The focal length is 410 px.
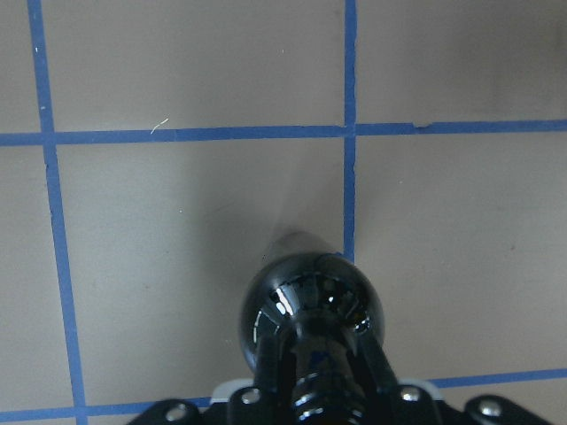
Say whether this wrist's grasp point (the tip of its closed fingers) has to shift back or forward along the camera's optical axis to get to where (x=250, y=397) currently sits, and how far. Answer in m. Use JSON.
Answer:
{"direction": "back", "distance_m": 0.048}

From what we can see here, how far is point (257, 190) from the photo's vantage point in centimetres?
34.4

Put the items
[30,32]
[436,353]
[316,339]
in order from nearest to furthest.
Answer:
[316,339]
[30,32]
[436,353]

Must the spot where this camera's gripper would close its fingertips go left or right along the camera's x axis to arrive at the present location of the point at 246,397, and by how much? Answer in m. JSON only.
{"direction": "left", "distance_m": 0.023}

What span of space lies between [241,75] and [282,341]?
23.3 centimetres

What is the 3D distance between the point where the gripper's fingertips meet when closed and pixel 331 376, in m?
0.039

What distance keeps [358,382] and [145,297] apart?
26.0 centimetres

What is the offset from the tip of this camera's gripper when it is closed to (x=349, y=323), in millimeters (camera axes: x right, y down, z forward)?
(15, -9, 19)

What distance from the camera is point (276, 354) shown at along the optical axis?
143 mm

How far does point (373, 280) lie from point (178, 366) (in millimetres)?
190

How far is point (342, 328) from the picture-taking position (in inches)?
6.45

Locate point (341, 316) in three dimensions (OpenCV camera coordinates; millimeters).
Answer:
(23, 46, 178)

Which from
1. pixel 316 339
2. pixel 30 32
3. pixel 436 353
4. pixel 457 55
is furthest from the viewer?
pixel 436 353

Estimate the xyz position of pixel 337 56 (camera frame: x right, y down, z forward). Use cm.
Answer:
(4.1, -12.6, 33.1)

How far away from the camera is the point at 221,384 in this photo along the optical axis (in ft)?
1.216

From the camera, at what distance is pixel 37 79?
0.314 metres

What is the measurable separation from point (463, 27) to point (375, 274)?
0.721 feet

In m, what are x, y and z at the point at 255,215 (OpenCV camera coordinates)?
(-0.027, 0.003, 0.348)

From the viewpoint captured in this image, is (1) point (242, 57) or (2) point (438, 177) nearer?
(1) point (242, 57)

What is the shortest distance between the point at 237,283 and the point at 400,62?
0.758 feet

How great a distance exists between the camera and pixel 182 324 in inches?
14.11

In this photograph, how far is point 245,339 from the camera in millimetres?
195

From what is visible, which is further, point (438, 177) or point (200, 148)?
point (438, 177)

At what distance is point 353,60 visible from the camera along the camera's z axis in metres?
0.333

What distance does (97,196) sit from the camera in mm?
333

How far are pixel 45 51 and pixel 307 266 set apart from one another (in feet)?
0.893

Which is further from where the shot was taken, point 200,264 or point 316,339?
point 200,264
